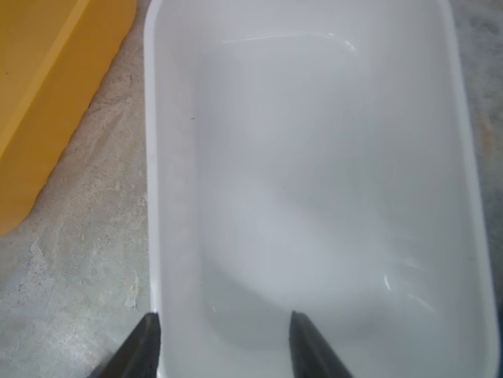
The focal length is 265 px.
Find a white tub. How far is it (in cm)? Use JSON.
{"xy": [312, 146], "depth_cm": 19.7}
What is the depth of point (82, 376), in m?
0.189
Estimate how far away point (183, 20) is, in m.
0.173
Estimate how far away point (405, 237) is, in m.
0.179
